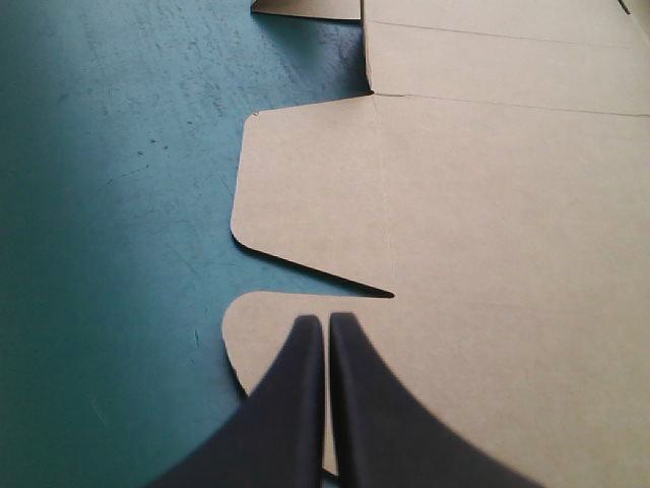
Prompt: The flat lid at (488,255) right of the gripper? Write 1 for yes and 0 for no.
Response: 1

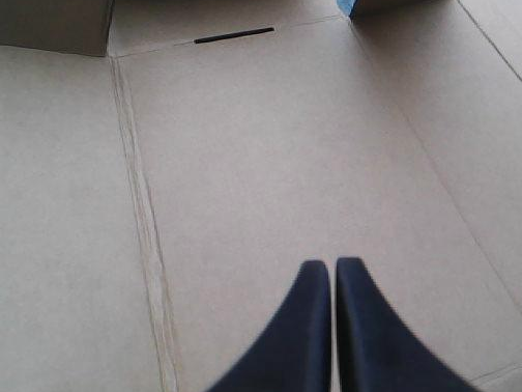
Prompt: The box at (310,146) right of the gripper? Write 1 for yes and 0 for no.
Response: 0

